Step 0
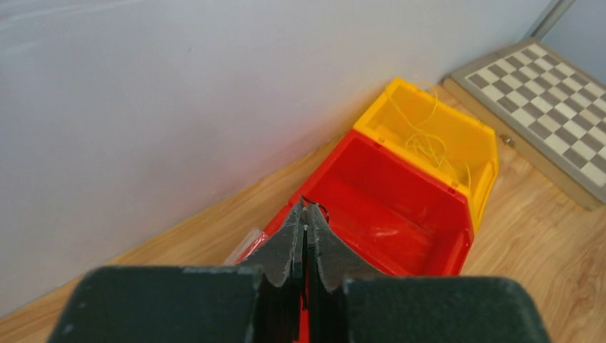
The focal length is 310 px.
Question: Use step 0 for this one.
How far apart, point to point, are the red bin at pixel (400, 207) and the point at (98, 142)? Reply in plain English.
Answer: Roughly 308 mm in a straight line.

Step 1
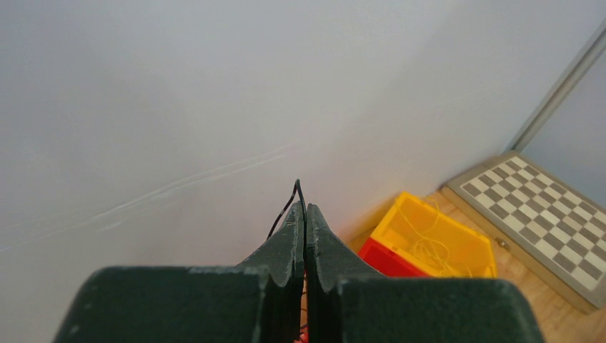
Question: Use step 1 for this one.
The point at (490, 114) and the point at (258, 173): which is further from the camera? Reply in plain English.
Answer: It's the point at (490, 114).

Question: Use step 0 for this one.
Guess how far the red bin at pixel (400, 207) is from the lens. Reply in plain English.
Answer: It's roughly 371 mm from the lens.

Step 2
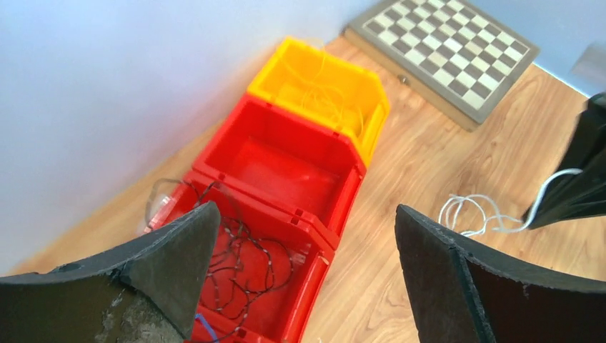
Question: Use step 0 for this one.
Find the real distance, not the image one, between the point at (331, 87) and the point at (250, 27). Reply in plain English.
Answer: It comes to 137 mm.

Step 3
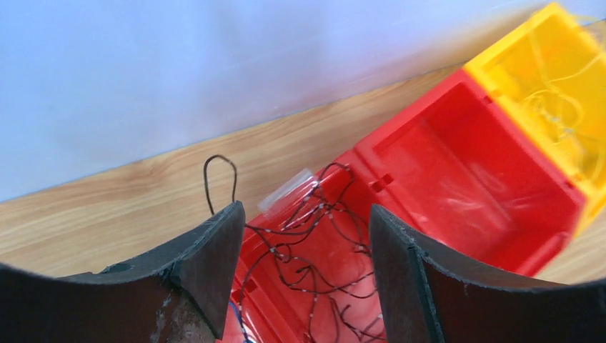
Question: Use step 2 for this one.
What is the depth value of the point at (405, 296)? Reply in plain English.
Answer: 375 mm, roughly.

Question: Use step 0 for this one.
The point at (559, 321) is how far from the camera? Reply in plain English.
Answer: I'd say 341 mm.

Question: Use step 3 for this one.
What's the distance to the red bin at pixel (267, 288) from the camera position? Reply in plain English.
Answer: Looks like 221 mm.

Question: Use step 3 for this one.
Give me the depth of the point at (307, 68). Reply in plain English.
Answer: The camera is 252 mm from the point at (307, 68).

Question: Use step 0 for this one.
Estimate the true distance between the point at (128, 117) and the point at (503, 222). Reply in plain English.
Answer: 438 mm

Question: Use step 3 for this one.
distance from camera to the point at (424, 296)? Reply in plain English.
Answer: Close to 80 mm.

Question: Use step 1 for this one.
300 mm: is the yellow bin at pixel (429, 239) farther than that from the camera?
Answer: yes

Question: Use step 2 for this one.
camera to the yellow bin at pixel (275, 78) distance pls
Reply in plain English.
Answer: 436 mm.

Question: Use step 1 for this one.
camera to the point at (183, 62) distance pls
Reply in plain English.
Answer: Its depth is about 160 mm.

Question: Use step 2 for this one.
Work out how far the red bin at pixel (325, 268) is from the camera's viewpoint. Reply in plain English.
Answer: Somewhere near 341 mm.

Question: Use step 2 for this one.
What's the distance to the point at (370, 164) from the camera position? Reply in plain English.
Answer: About 455 mm from the camera.

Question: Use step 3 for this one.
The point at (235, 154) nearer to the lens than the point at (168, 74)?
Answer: no

